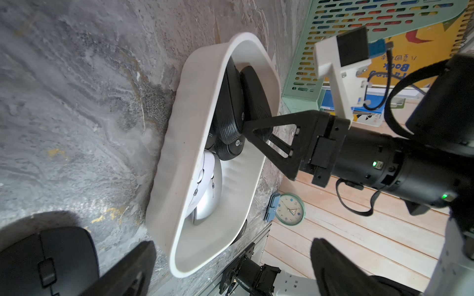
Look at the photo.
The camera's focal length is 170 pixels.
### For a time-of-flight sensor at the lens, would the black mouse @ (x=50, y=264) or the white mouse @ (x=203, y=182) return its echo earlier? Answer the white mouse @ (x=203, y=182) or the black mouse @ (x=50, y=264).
the black mouse

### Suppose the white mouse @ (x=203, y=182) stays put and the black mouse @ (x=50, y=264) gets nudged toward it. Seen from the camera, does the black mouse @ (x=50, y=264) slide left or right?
right

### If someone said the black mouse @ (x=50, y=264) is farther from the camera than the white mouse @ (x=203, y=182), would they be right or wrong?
wrong

